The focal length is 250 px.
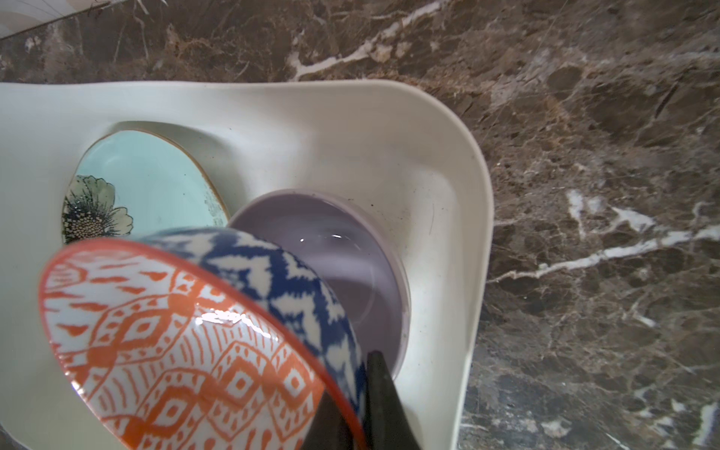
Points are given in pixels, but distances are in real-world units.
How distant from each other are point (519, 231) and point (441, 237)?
47mm

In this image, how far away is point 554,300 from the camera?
156 millimetres

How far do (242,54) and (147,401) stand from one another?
0.712ft

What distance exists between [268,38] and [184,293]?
180mm

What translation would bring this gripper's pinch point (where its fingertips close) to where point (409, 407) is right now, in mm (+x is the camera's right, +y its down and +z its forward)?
(37, 76, 91)

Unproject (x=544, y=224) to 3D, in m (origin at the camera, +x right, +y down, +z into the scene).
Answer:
(0.113, 0.001, 0.154)

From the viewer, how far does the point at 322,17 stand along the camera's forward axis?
0.586 ft

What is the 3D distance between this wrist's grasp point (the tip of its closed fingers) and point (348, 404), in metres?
0.032

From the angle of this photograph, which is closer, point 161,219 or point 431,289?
point 431,289

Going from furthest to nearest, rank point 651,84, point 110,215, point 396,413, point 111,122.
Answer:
point 110,215 → point 111,122 → point 651,84 → point 396,413

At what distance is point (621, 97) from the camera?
13.8 cm

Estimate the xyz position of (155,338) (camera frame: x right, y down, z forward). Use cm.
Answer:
(-9.0, 4.8, 11.2)

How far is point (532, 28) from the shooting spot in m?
0.146

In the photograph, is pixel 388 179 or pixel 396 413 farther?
pixel 388 179

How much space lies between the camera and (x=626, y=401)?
15.1cm

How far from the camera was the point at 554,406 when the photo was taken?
0.162 meters

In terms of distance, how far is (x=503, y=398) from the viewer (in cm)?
17.0

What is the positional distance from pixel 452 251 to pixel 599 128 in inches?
4.09

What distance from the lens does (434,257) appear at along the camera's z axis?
171mm

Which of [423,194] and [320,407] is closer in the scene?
[320,407]

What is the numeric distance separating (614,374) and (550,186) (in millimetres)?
113

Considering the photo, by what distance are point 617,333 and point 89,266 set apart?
0.850 feet

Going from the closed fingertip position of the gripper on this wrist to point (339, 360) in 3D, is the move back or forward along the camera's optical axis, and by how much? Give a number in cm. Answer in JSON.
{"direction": "back", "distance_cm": 3.0}

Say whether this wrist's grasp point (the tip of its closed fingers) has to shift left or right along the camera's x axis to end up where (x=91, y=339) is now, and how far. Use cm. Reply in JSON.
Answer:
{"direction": "left", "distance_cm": 10.6}

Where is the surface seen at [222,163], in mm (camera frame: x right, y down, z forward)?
(-114, -46, 210)

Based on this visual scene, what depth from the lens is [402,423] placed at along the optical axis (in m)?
0.062

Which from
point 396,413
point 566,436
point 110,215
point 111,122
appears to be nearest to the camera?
point 396,413
